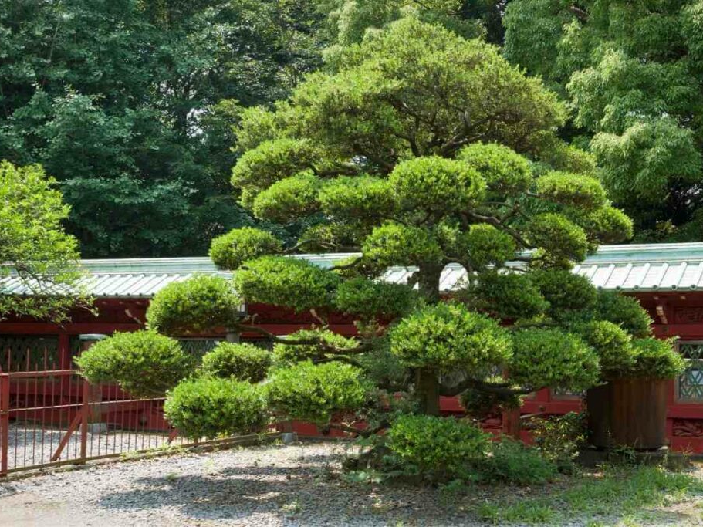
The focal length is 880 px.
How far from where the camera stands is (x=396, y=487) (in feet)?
28.9

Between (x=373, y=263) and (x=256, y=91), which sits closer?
(x=373, y=263)

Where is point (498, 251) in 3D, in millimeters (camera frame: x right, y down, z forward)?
(1355, -107, 8191)

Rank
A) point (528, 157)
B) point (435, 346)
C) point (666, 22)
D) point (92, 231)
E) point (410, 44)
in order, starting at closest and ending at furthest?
1. point (435, 346)
2. point (410, 44)
3. point (528, 157)
4. point (666, 22)
5. point (92, 231)

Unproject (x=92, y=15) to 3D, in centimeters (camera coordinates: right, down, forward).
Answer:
(-723, -693, 2449)

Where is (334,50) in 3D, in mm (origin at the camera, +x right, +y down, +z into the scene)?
(-396, -4953, 20527)

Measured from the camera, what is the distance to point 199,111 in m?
27.2

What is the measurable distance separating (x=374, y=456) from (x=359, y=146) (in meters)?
3.28

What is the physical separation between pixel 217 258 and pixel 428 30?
3.22 meters

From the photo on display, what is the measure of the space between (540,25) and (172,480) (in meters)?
13.8

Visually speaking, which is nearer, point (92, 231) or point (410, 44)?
point (410, 44)

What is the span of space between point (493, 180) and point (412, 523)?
3.22 metres

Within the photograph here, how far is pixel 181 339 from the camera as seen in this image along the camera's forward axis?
49.7 ft

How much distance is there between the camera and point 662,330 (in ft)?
39.6

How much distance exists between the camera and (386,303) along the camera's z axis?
26.8 ft

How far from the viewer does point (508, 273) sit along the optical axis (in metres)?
8.95

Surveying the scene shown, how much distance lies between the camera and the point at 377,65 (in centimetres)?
899

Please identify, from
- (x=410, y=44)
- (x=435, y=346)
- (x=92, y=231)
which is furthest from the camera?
(x=92, y=231)

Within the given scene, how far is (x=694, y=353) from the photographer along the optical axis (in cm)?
1192

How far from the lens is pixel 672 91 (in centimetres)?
1644

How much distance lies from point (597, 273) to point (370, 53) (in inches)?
207

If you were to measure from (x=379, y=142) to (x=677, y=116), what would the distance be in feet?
31.6

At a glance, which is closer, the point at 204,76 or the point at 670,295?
the point at 670,295
